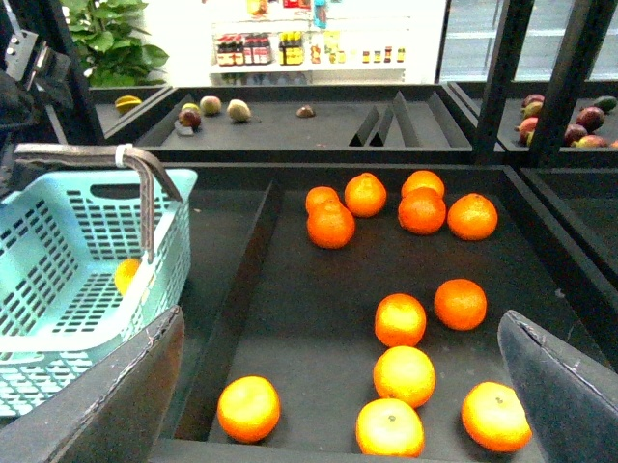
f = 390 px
[request] Let me know the depth of the spot at pixel (480, 162). I need it in centimetres. Just the number.
[reply] 94.5
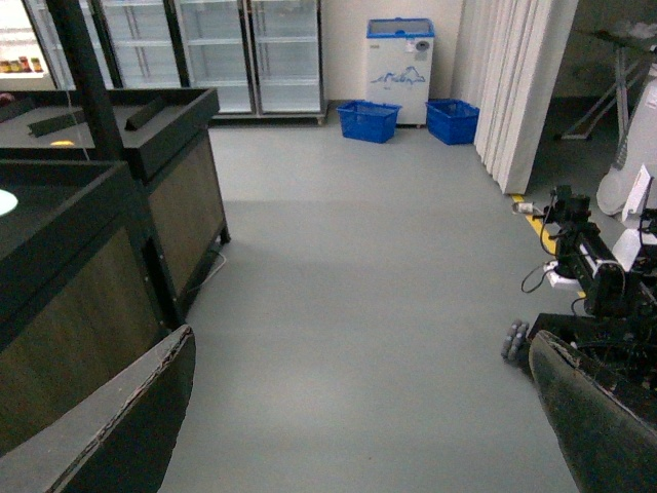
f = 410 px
[request] Let me know the depth of the spot at pixel (629, 448). I need it in centimetres. Just the number.
[reply] 7.1
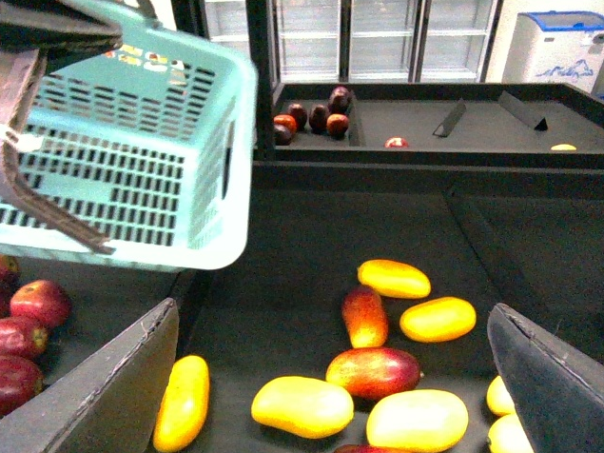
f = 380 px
[request] Let me know the depth of the spot at pixel (198, 185). I need it in centimetres. Just the number.
[reply] 58.6
